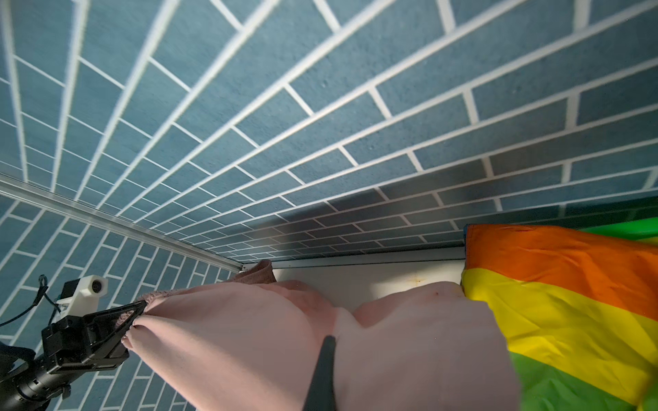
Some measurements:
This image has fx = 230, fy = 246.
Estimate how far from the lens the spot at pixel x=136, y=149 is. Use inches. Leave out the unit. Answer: 12.9
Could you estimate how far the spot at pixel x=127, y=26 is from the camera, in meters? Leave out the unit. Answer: 0.180
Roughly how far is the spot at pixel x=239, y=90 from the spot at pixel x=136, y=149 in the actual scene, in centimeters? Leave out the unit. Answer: 22.3
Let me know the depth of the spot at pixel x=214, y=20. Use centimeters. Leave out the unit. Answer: 16.5
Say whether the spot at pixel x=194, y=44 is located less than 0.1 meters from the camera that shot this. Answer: nope
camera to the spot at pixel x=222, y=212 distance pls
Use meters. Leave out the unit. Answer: 0.471
